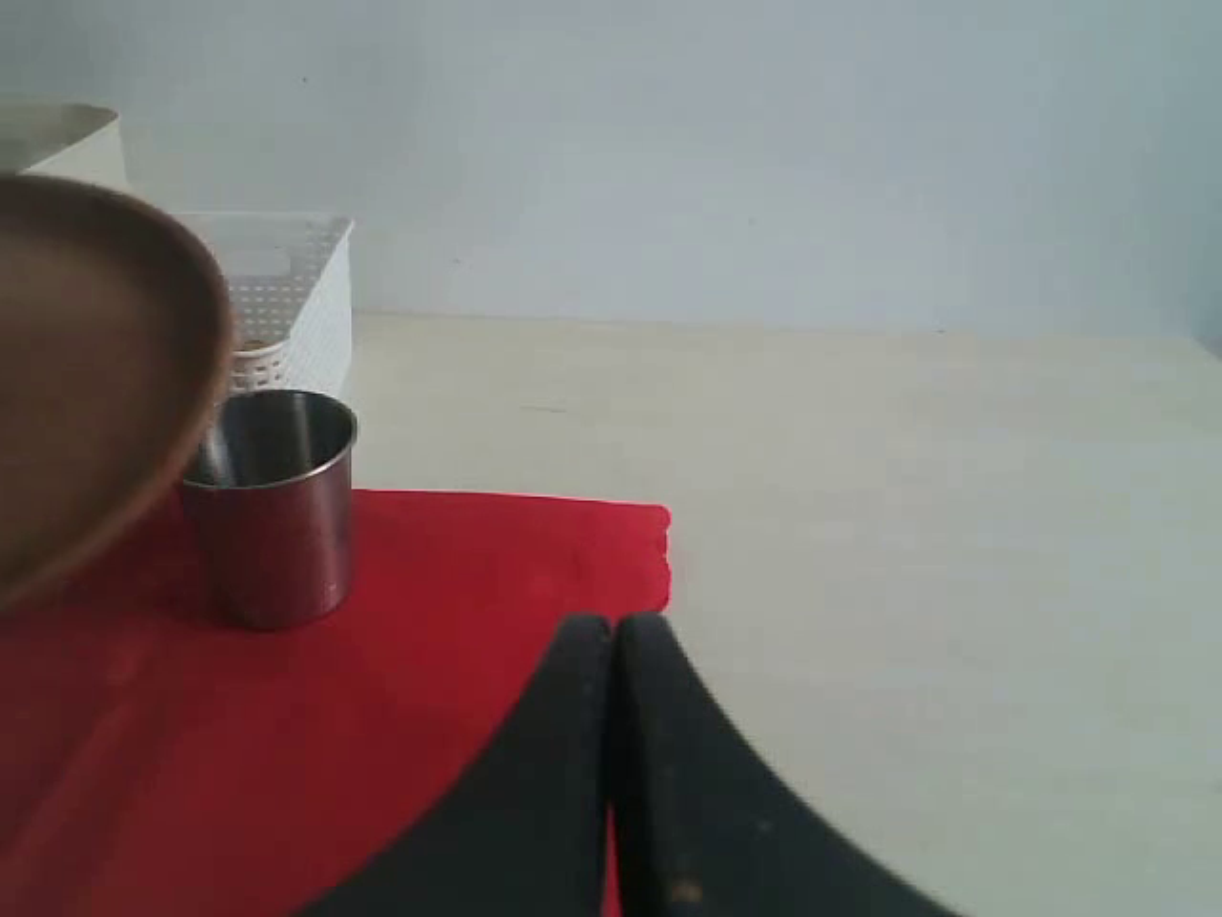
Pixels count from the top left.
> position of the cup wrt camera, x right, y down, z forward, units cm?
[-12.6, 6.4, 38.6]
